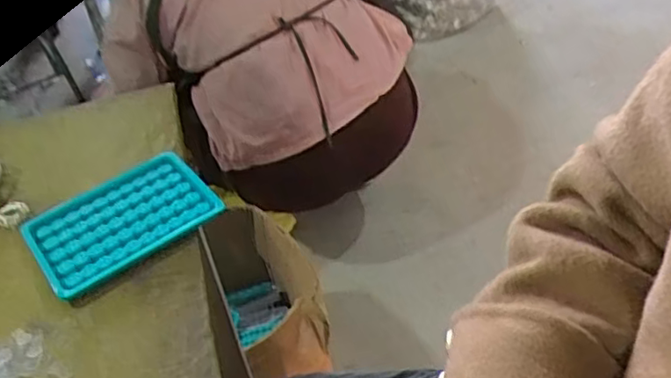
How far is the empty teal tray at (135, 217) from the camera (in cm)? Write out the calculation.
Edge pixels: (39, 266), (199, 177)
Actual span: about 13.8 cm
Span in pixels = sqrt((199 - 39)^2 + (266 - 177)^2) = 183 px
Focal length: about 630 px
Depth = focal length * actual span / span in pixels = 630 * 13.8 / 183 = 47.5 cm
